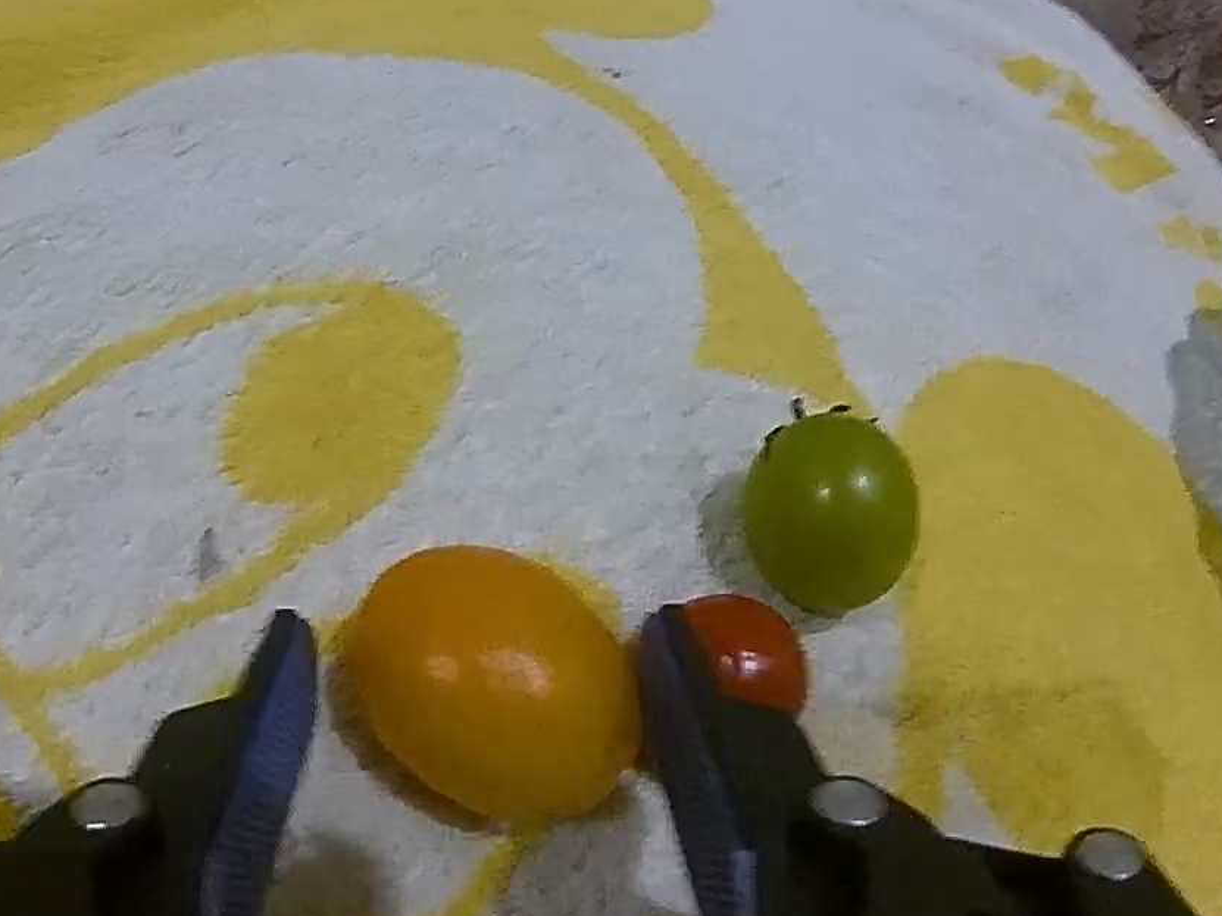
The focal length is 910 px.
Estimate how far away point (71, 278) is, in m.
0.17
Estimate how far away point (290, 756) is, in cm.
10.0
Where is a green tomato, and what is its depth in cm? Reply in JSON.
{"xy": [830, 512], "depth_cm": 14.1}
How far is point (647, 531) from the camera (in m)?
0.16
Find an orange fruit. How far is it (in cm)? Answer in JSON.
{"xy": [496, 681], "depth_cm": 11.1}
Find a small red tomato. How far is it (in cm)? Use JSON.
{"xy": [749, 647], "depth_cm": 12.7}
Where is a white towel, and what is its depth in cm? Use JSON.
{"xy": [77, 255], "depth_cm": 17.0}
